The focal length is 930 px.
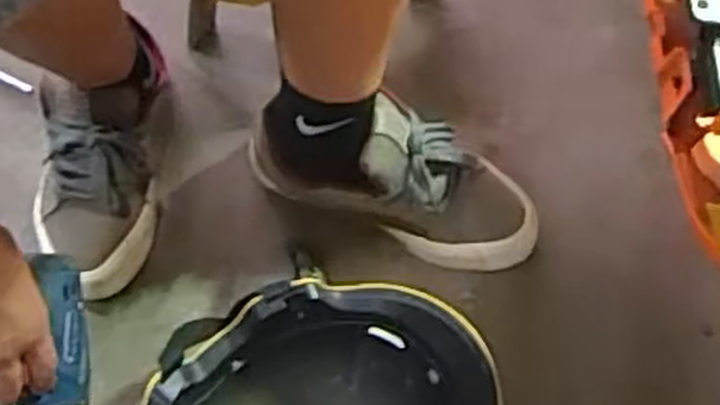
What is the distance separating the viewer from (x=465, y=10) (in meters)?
0.980

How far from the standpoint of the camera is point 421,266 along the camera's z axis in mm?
824

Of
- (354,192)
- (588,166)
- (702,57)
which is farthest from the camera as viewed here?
(588,166)

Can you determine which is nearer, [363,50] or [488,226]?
[363,50]

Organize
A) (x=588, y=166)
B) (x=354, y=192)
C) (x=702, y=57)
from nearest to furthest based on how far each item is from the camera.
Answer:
(x=702, y=57)
(x=354, y=192)
(x=588, y=166)

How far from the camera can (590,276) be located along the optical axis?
0.834 meters

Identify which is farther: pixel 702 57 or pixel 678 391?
pixel 678 391

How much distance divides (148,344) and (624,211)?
1.471 ft

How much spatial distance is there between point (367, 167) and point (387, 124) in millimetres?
49

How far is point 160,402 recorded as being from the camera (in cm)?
62.8

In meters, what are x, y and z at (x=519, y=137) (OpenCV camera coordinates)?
(0.152, -0.061, 0.897)

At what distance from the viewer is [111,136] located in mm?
799

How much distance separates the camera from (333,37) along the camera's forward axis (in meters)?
0.681

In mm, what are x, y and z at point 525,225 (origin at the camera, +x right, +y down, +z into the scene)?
(146, 21, 826)

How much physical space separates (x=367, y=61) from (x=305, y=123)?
0.317ft

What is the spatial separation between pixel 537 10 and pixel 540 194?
0.721ft

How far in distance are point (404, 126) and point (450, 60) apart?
195 mm

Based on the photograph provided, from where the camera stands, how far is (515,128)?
903mm

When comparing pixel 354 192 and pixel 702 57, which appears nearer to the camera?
pixel 702 57

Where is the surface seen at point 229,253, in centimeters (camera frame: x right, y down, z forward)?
(-12.0, 4.7, 85.1)

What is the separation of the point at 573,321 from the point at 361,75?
11.60 inches

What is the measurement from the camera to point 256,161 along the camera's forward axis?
0.858 metres

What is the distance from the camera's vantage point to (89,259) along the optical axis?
0.803 m
